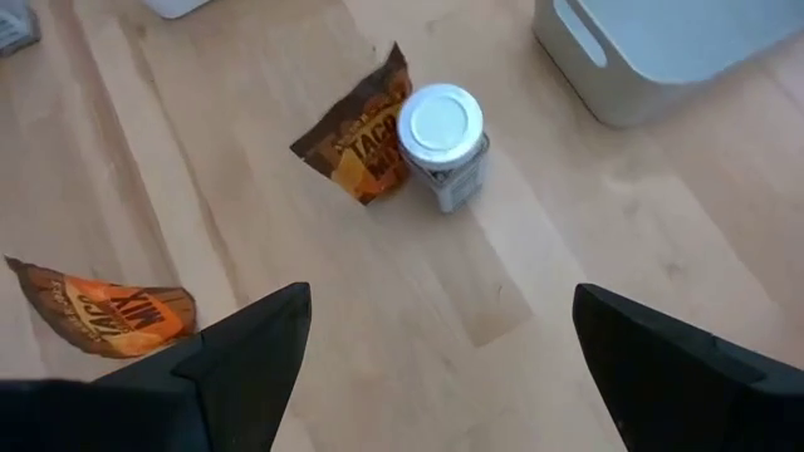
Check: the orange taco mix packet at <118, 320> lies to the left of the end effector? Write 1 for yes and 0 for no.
1

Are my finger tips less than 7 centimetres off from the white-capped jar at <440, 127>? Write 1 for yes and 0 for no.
0

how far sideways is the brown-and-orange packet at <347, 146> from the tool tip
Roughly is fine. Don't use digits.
left: four centimetres

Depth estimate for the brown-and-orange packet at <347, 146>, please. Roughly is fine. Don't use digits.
twenty-four centimetres

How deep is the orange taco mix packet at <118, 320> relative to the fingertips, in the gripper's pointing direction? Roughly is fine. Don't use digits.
thirteen centimetres

